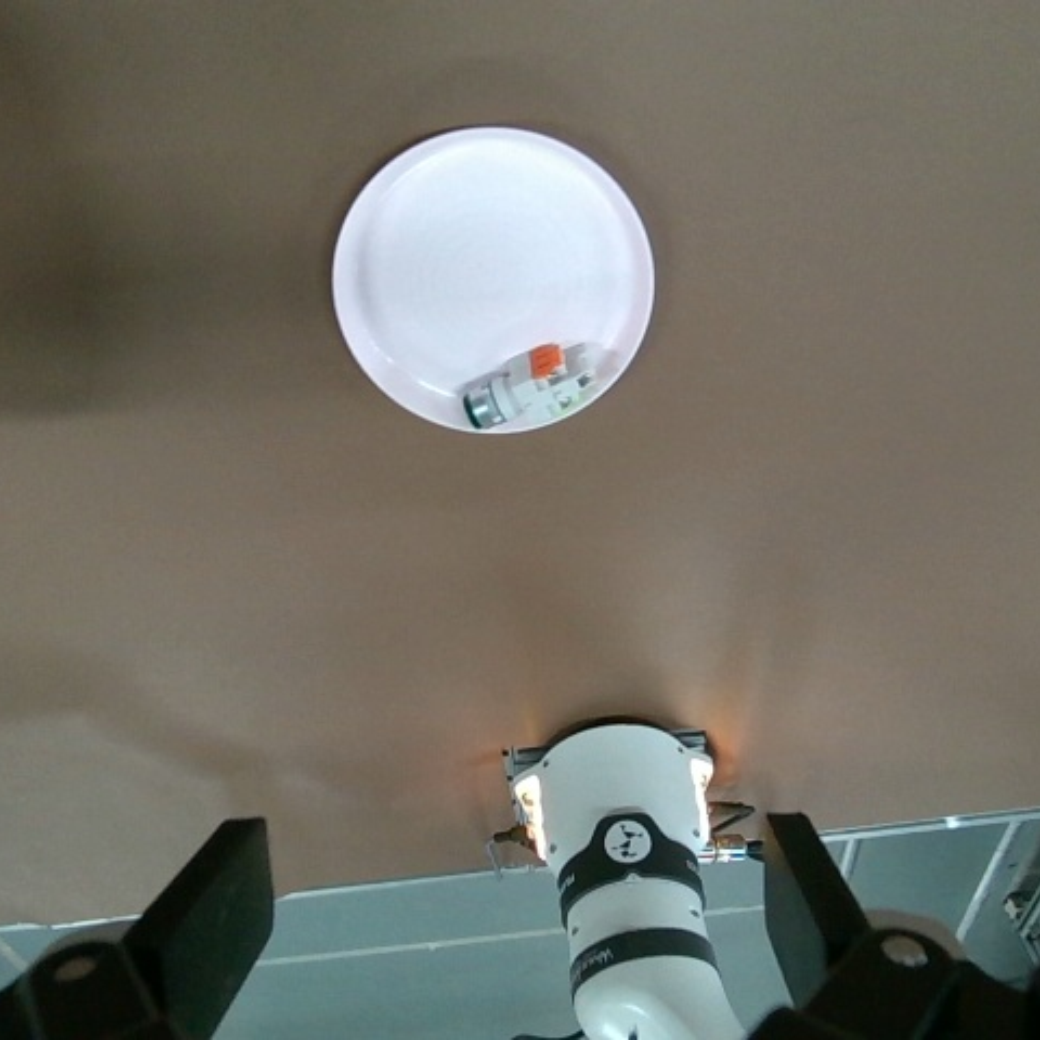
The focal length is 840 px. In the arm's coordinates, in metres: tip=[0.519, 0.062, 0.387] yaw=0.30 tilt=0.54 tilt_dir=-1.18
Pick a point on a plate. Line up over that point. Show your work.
Plate: at (492, 243)
Going straight down, the gripper lands at: (507, 212)
Gap right in the image ~ -0.010 m
Gap up in the image ~ -0.018 m
Image right, in the arm's axes = (cos(yaw), sin(yaw)) = (cos(0.30), sin(0.30)) = (0.955, 0.296)
Image up, in the arm's axes = (-sin(yaw), cos(yaw)) = (-0.296, 0.955)
Move = gap right * image right + gap up * image up = -0.010 * (0.955, 0.296) + (-0.018) * (-0.296, 0.955) = (-0.004, -0.020) m
Target = tip + move = (0.519, 0.062) + (-0.004, -0.020) = (0.515, 0.042) m
Distance to move = sqrt((-0.004)**2 + (-0.020)**2) = 0.02040 m
Lined up before the move (within 0.02 m)? 0.02040 >= 0.02, so no
